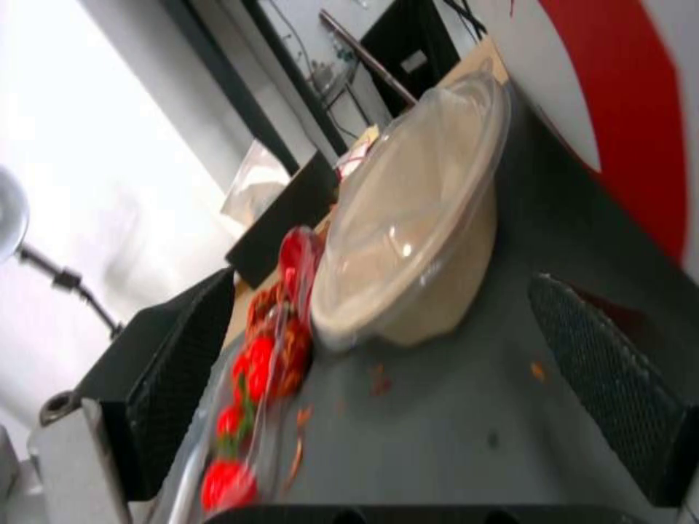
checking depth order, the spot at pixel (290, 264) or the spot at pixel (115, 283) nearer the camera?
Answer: the spot at pixel (290, 264)
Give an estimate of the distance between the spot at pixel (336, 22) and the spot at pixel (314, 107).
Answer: 114.0 cm
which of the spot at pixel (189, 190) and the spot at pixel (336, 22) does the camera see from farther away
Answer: the spot at pixel (336, 22)
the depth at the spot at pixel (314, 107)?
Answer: 132.0 cm
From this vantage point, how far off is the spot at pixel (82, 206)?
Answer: 80.8 cm
